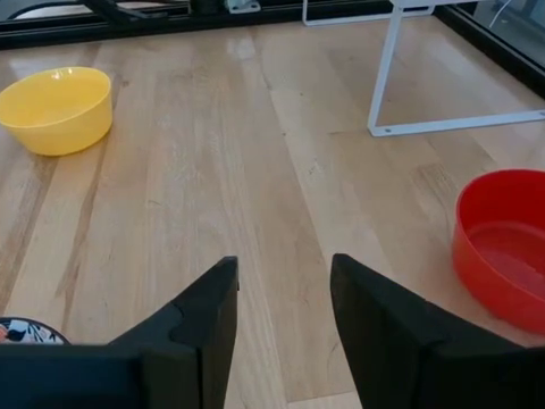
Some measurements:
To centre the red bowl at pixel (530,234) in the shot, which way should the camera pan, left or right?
Right.
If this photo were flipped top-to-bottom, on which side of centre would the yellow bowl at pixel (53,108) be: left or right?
Left.
